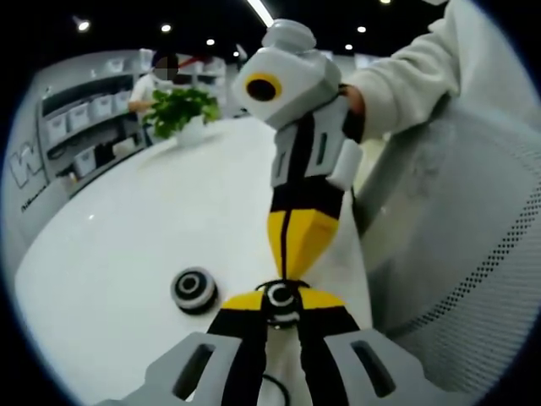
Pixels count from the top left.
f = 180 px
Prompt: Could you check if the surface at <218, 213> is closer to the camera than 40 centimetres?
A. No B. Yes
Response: B.

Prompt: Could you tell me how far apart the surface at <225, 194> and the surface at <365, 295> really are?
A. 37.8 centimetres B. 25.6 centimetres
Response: B.

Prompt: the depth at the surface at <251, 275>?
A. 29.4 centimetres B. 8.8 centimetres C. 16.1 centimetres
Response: C.

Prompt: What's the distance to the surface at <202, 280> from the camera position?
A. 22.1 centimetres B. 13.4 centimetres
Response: B.

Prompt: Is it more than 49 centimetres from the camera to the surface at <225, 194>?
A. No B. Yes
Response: A.

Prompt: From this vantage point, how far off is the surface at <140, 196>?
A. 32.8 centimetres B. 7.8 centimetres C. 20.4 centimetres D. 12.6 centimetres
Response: A.

